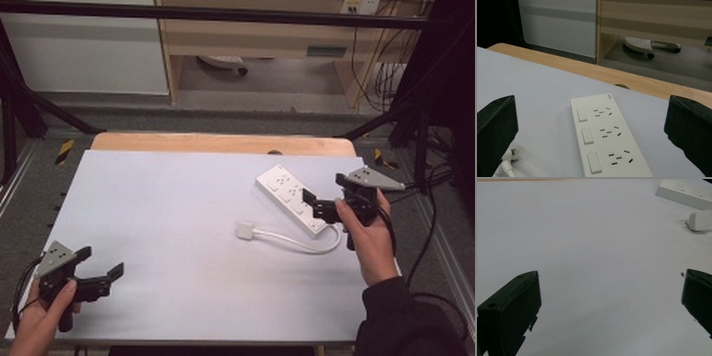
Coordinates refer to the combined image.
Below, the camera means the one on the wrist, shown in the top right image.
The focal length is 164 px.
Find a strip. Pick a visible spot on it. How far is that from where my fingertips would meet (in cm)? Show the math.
Where the fingertips would meet: at (589, 100), depth ≈ 11.2 cm
Strip: at (606, 147), depth ≈ 23.8 cm
Ahead = object depth - fingertip depth = 23.8 - 11.2 = 12.6 cm
Right of the fingertips ≈ 3.6 cm
Down from the fingertips ≈ 7.7 cm
Total distance = √(ahead² + right² + down²) = √(12.6² + 3.6² + 7.7²) = 15.2 cm
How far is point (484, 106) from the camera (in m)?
0.357
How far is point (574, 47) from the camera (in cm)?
161.4
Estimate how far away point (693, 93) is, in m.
0.384
